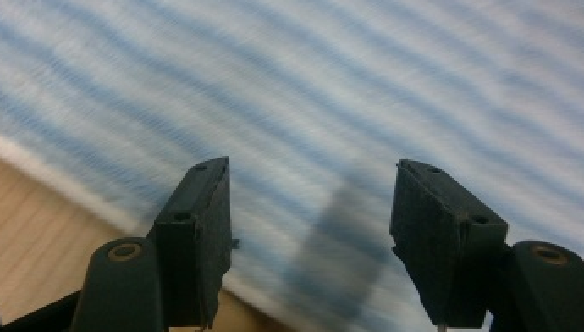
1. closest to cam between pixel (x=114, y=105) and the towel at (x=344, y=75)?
Pixel (x=114, y=105)
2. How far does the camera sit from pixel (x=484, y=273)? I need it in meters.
0.074 m
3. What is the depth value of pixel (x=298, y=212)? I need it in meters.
0.131 m
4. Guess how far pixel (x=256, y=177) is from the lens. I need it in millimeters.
132 mm
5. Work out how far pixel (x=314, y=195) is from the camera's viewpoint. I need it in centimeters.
13.4 cm
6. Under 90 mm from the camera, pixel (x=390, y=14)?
No
